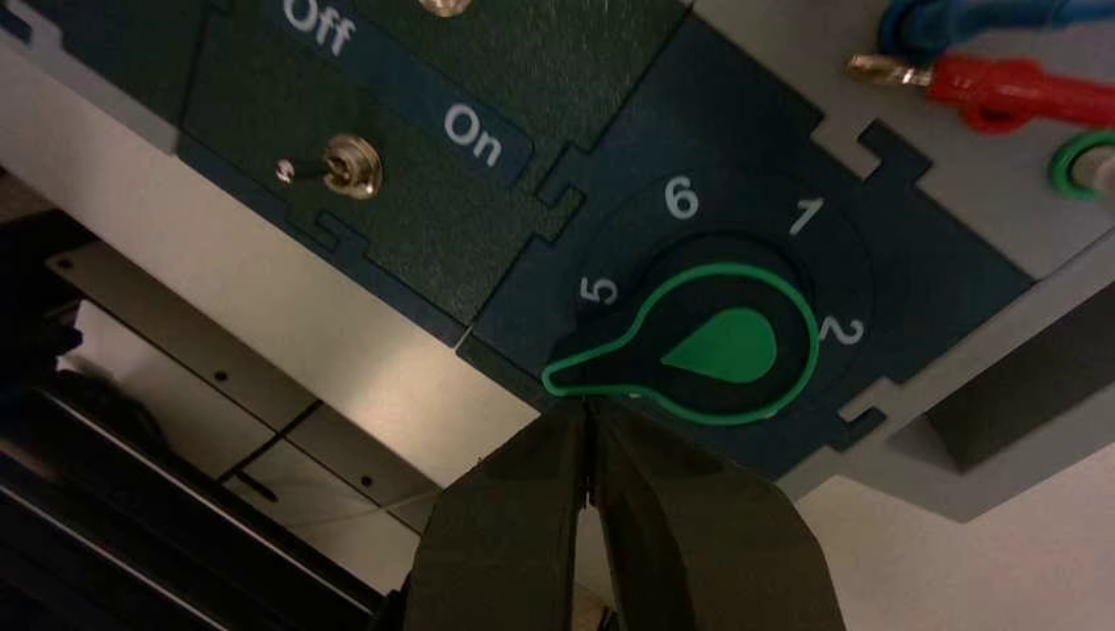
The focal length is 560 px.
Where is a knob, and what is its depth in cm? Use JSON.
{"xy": [709, 347], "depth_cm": 12.8}
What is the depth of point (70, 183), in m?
0.285
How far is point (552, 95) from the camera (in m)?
0.131
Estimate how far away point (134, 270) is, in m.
0.465
